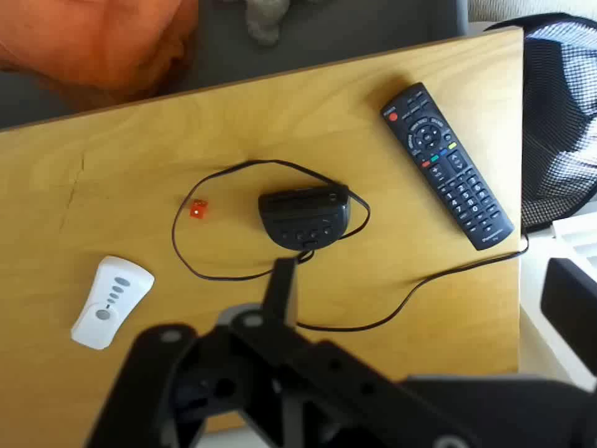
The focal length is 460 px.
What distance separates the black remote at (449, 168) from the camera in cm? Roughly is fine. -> 50 centimetres.
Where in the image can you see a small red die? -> (198, 208)
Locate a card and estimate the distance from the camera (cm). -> The camera can't see the card from here.
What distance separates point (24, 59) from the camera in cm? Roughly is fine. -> 55 centimetres.
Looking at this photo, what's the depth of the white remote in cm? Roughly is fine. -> 57 centimetres.
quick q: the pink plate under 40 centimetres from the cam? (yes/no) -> I can't tell, because I don't see any pink plate.
